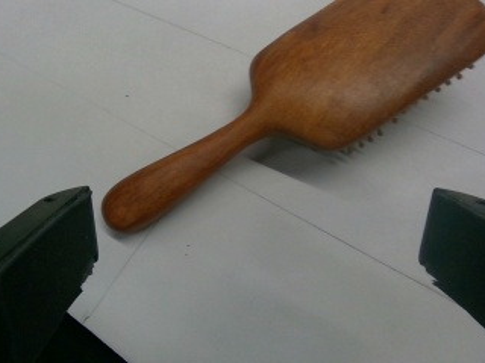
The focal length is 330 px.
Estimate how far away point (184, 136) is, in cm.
21.4
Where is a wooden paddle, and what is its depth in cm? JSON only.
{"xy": [370, 53], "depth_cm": 17.4}
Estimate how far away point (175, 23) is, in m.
0.261
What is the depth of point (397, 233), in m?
0.180
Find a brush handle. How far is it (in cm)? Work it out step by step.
Location: (146, 194)
Opposite edges: (106, 222), (254, 123)
Apparent size = √((254 − 106)² + (222 − 123)²) = 178 px
Actual size ≈ 9.7 cm
Depth = focal length × actual size / apparent size = 330 × 9.7 / 178 = 18.0 cm
